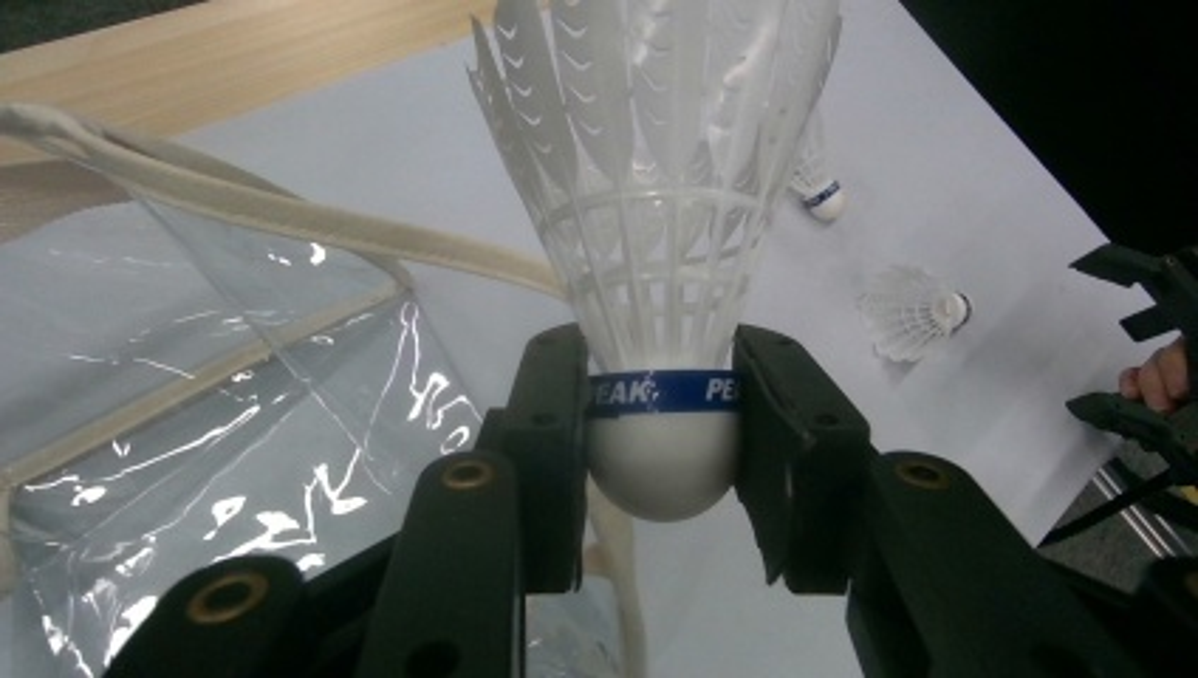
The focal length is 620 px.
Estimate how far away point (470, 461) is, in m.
0.07
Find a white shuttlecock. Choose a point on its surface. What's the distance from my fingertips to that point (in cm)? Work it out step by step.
Where the fingertips would meet: at (652, 380), depth ≈ 11.4 cm
White shuttlecock: at (914, 309), depth ≈ 43.8 cm
Ahead = object depth - fingertip depth = 43.8 - 11.4 = 32.4 cm
Right of the fingertips ≈ 21.6 cm
Down from the fingertips ≈ -2.9 cm
Distance = √(ahead² + right² + down²) = √(32.4² + 21.6² + (-2.9)²) = 39.0 cm
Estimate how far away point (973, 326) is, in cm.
44.9
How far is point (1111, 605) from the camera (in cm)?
6.4
